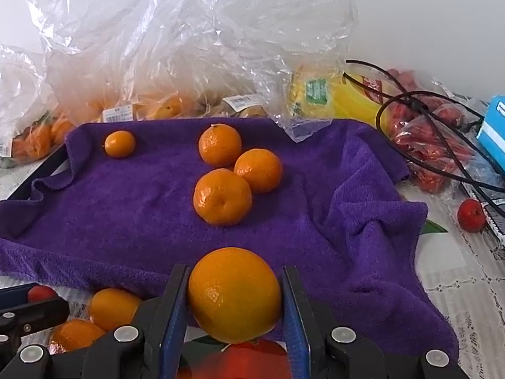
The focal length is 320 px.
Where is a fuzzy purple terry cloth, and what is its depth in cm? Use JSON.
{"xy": [104, 223], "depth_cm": 26.7}
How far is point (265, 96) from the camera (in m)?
0.252
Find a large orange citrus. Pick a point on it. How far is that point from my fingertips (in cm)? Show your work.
Where the fingertips would meet: at (237, 282), depth ≈ 12.9 cm
Large orange citrus: at (221, 146), depth ≈ 29.6 cm
Forward = object depth - fingertip depth = 29.6 - 12.9 = 16.7 cm
Right of the fingertips ≈ -1.3 cm
Down from the fingertips ≈ -8.1 cm
Straight-line distance = sqrt(forward^2 + right^2 + down^2) = sqrt(16.7^2 + (-1.3)^2 + (-8.1)^2) = 18.6 cm
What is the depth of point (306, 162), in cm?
30.2
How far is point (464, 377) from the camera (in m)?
0.053
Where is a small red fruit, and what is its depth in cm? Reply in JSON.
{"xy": [470, 211], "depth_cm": 20.6}
